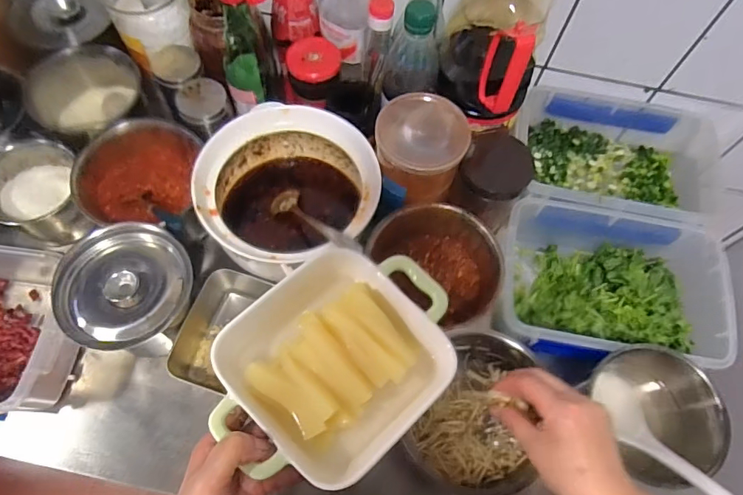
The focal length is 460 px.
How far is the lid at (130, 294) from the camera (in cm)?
48.5
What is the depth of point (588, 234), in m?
0.526
